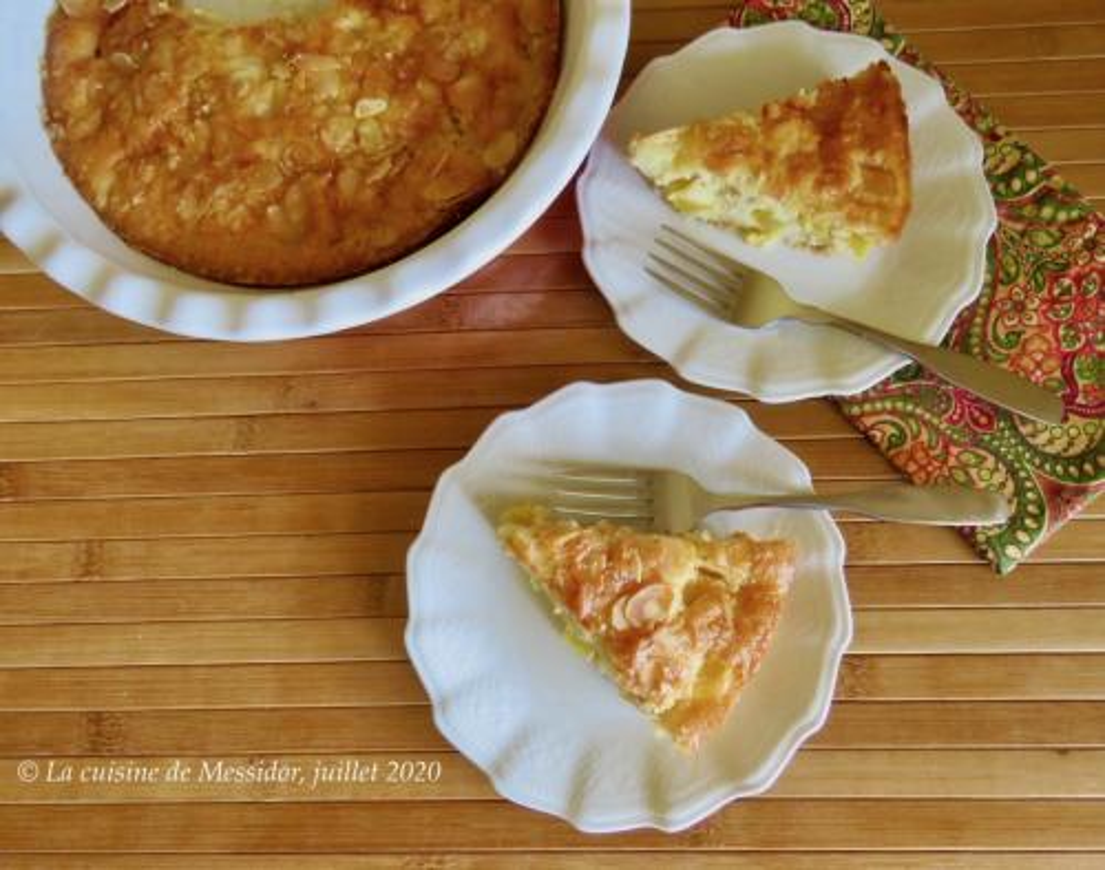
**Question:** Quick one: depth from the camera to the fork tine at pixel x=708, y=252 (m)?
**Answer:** About 0.697 m.

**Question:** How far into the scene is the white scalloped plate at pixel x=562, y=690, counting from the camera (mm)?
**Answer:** About 656 mm.

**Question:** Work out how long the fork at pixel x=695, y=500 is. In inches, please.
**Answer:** About 7.4 in.

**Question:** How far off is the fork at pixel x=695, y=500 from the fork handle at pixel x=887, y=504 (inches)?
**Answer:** About 3.1 in.

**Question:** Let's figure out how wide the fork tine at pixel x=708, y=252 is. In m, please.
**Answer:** About 0.004 m.

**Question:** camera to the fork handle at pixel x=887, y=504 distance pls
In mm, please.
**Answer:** About 663 mm.

